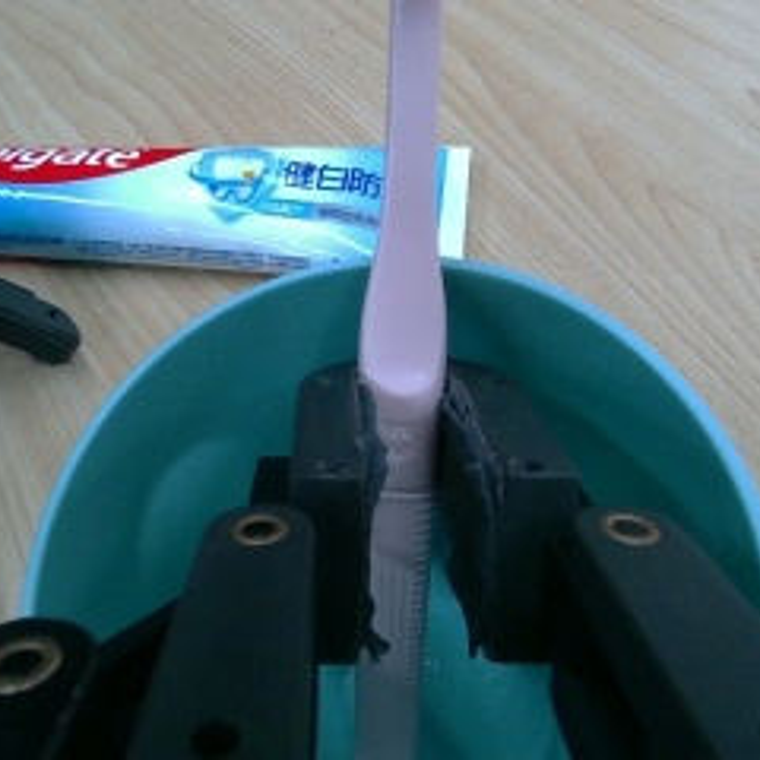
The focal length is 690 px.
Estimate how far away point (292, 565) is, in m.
0.067
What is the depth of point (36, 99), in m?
0.306
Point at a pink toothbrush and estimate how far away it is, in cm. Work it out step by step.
Pixel: (403, 292)
Edges: (365, 380), (441, 380)
Size in the image = 441 - 365 = 76 px
Actual size ≈ 1.0 cm
Depth = focal length × actual size / size in the image = 690 × 1.0 / 76 = 9.1 cm
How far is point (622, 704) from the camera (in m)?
0.063
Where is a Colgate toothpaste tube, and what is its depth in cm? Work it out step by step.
Pixel: (254, 210)
Edges: (150, 150), (150, 261)
Size in the image = 261 - 150 = 111 px
Actual size ≈ 3.6 cm
Depth = focal length × actual size / size in the image = 690 × 3.6 / 111 = 22.4 cm
